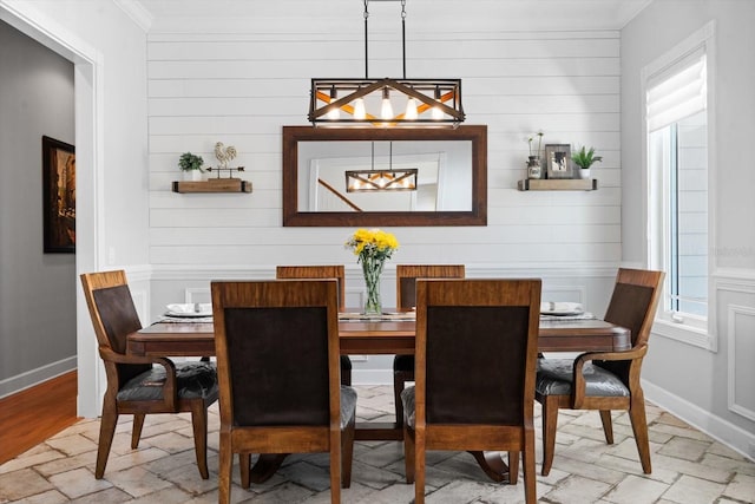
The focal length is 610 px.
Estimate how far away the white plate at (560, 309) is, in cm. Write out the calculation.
Edge pixels: (540, 308), (584, 309)
Physical span ~ 21.0 cm
Apparent span = sqrt((584 - 540)**2 + (309 - 308)**2) = 44 px
Distance = focal length * physical span / apparent span = 610 * 21.0 / 44 = 291.1 cm
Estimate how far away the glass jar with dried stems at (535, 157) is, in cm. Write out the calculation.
Edge pixels: (536, 132), (533, 179)
Physical span ~ 35.6 cm
Apparent span = sqrt((536 - 533)**2 + (179 - 132)**2) = 47 px
Distance = focal length * physical span / apparent span = 610 * 35.6 / 47 = 462.0 cm
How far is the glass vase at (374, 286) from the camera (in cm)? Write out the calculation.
Edge pixels: (374, 258), (370, 314)
Physical span ~ 28.2 cm
Apparent span = sqrt((374 - 370)**2 + (314 - 258)**2) = 56 px
Distance = focal length * physical span / apparent span = 610 * 28.2 / 56 = 307.2 cm
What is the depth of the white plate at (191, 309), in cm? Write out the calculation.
Edge pixels: (165, 310), (212, 310)
Physical span ~ 23.1 cm
Apparent span = 212 - 165 = 47 px
Distance = focal length * physical span / apparent span = 610 * 23.1 / 47 = 299.8 cm
